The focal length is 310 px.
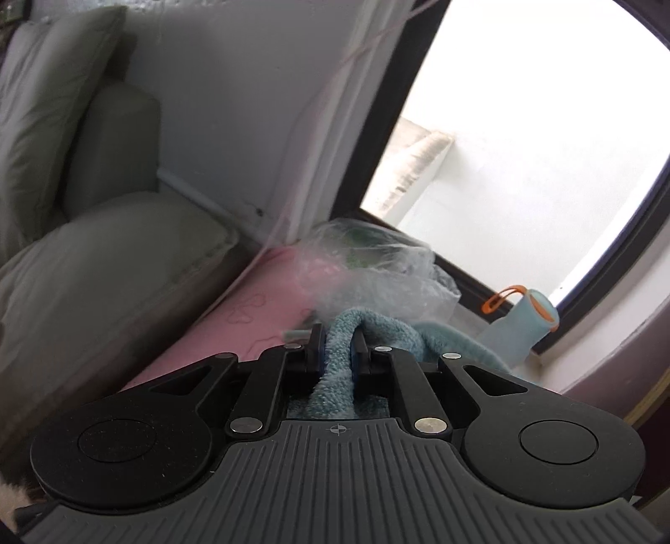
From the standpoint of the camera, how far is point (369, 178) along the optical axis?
506mm

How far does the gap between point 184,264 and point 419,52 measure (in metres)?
0.44

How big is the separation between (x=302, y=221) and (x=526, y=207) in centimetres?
36.1

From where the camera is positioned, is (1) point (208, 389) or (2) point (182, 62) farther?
(2) point (182, 62)

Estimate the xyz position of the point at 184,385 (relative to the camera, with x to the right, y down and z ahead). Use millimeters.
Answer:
(-44, 33, 74)

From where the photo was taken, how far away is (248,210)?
1.660 ft

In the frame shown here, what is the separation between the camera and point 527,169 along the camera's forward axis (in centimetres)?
39.8

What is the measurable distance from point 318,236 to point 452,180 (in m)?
0.24

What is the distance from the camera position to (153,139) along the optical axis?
50.0 centimetres

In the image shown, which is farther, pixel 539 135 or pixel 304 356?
pixel 539 135

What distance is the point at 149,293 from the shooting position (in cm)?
31.4

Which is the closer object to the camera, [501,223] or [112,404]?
[112,404]

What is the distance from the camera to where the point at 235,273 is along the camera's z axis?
1.549 feet

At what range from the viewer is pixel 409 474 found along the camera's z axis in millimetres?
44

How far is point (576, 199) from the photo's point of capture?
0.37 m

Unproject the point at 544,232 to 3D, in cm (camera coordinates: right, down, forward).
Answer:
(32.6, -5.8, 42.8)

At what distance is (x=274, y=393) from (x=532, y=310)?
0.32 meters

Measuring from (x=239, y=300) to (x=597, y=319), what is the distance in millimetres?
560

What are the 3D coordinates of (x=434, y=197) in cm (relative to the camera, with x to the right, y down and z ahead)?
(15.3, -11.9, 49.9)

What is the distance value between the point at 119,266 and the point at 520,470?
409mm

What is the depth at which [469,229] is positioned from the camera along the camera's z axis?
494 mm

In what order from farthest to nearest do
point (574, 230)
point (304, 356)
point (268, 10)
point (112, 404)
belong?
point (574, 230) → point (268, 10) → point (304, 356) → point (112, 404)

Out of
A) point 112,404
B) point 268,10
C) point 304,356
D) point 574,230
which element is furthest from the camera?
point 574,230
